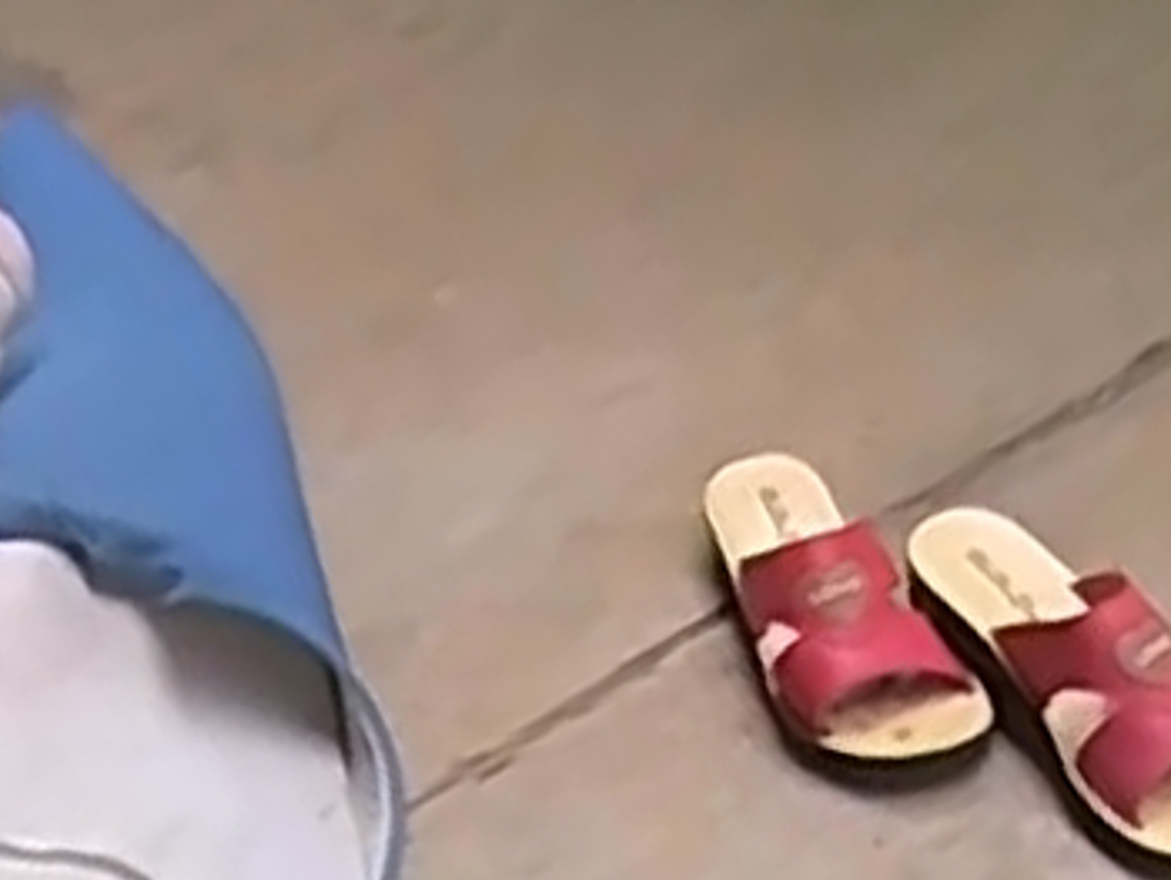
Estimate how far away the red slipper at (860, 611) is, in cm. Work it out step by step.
Opposite edges: (719, 467), (922, 761)
Actual size across the line of sight ≈ 17.3 cm
Apparent size = sqrt((922 - 719)^2 + (761 - 467)^2) = 357 px
Focal length ≈ 2290 px
Depth = focal length * actual size / apparent size = 2290 * 17.3 / 357 = 111.0 cm
